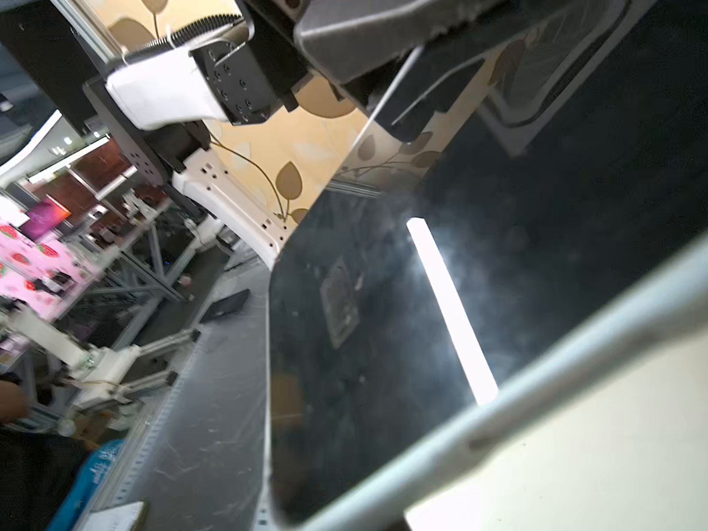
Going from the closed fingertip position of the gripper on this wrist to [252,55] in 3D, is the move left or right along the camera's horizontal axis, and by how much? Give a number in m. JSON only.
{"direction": "left", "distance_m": 0.068}

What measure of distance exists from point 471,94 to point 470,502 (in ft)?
1.113

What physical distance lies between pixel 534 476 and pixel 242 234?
0.424 m

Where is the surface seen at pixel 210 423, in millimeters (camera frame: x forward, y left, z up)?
(545, 262, -268)

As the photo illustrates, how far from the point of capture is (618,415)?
0.272 meters

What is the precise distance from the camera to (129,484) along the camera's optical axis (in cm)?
55.2

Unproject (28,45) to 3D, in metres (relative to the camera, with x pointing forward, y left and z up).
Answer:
(0.576, 0.648, 0.409)

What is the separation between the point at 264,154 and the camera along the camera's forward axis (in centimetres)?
70.6

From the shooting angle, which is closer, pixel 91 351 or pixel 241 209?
pixel 241 209

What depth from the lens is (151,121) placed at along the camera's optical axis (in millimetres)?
336

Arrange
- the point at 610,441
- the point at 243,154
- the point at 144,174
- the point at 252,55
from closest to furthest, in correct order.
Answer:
the point at 252,55 → the point at 610,441 → the point at 144,174 → the point at 243,154

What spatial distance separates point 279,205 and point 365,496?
31.27 inches

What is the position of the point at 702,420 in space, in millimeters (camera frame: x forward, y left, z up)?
(245, -279, -116)

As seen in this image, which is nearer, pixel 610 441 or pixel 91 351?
pixel 610 441

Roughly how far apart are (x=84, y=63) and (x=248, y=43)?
0.749m

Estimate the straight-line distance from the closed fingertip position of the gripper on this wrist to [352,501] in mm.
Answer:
54

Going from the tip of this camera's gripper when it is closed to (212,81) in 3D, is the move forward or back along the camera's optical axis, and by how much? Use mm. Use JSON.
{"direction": "forward", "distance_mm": 148}

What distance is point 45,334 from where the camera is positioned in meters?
0.744

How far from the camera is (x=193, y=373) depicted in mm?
691

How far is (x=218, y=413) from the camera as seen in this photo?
551 mm

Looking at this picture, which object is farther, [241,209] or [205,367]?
[205,367]

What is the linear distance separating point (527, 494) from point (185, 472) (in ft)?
1.665

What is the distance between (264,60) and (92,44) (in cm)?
64.8

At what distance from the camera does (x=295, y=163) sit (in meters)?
0.712

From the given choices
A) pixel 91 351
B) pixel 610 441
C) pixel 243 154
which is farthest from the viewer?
pixel 91 351

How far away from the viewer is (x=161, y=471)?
1.744 ft

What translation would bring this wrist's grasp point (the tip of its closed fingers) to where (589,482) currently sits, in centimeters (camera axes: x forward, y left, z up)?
(16.0, -19.8, -12.1)
